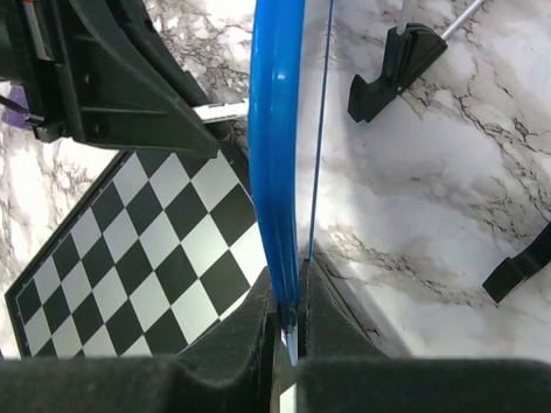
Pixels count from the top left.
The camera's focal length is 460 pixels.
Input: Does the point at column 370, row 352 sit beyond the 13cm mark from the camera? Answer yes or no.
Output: No
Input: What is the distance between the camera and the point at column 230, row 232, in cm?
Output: 34.3cm
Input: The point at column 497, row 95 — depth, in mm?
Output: 270mm
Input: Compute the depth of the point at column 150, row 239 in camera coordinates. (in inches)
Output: 15.4in
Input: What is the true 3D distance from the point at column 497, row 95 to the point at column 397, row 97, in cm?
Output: 6.5cm
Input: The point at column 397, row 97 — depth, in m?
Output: 0.309m
